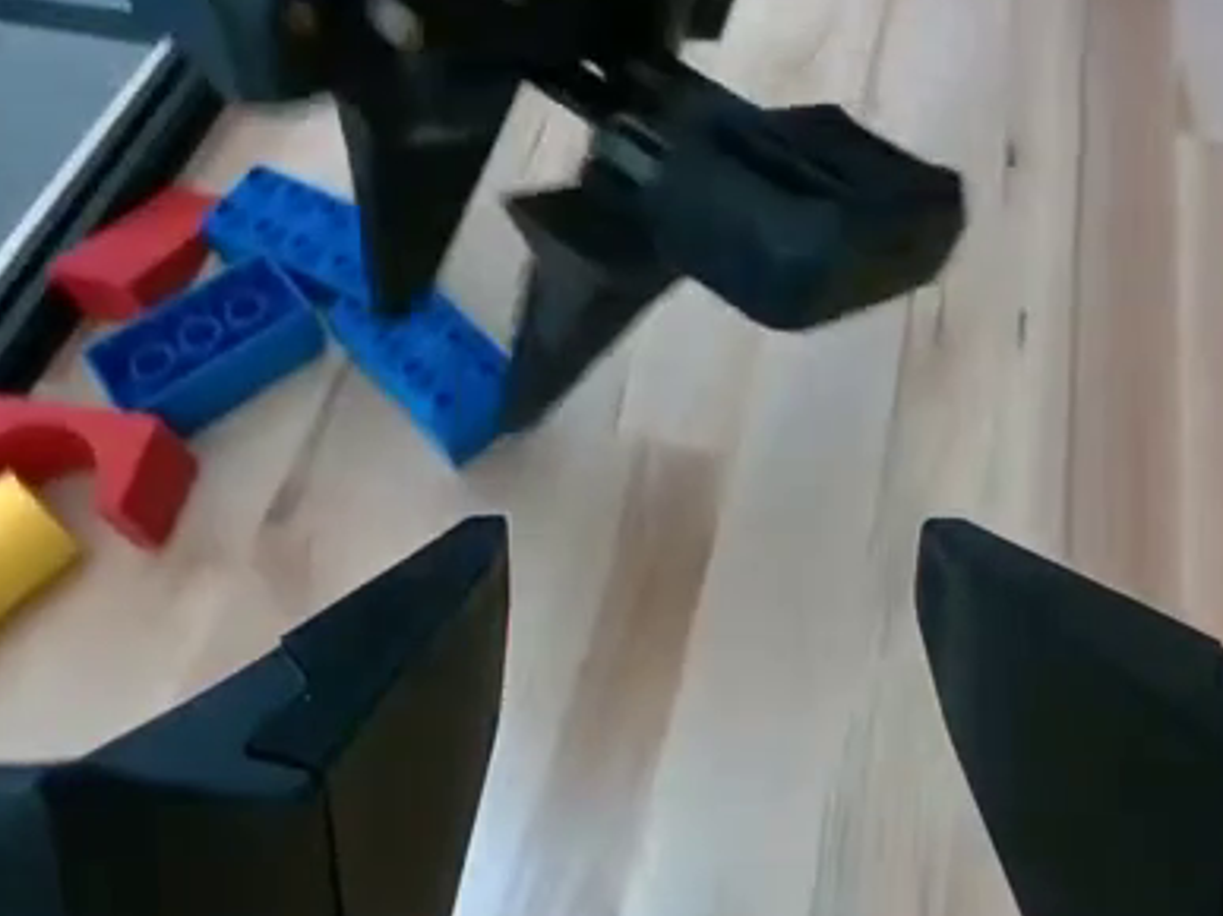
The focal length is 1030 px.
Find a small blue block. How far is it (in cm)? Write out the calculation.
Location: (229, 336)
Opposite edges: (178, 298), (238, 402)
Size in pixels = sqrt((238 - 178)**2 + (402 - 298)**2) = 120 px
Physical size ~ 3.8 cm
Distance from the camera = focal length * physical size / size in pixels = 1030 * 3.8 / 120 = 32.6 cm
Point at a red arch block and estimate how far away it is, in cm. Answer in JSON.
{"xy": [33, 437], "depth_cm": 29.4}
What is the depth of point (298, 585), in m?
0.29
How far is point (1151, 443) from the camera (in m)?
0.31
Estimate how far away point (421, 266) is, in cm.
25.5
